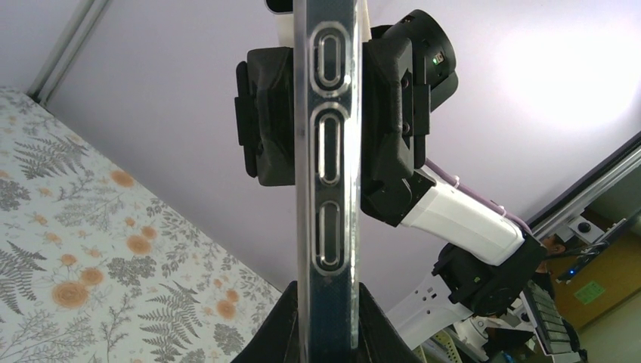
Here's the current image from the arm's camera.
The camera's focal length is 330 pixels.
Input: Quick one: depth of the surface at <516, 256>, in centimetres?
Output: 38.6cm
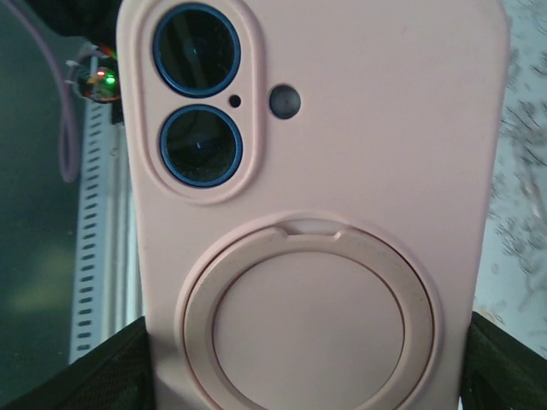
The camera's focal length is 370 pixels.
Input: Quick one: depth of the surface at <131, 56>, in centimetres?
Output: 7.0cm
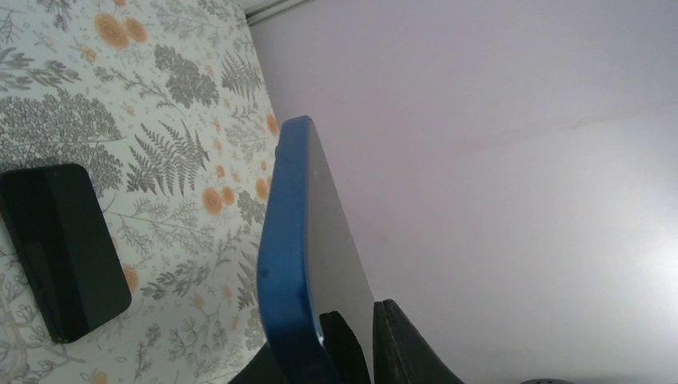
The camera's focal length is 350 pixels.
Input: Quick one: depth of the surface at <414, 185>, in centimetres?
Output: 77.7cm
